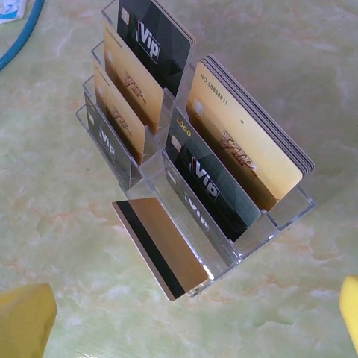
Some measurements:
the tube near 6,59 side relative to gripper (left/right) ... left
end effector to the tube near 6,59 axial ... 0.312m
the credit cards near 241,142 offset from gripper (L/R) ... right 0.026m
up/down move to align with the credit cards near 241,142 (tool frame) ... up 0.024m
Own-frame vertical end effector shift toward the tube near 6,59 ... up
forward distance from the fingertips along the gripper's pointing direction to the credit cards near 241,142 ... 0.084m
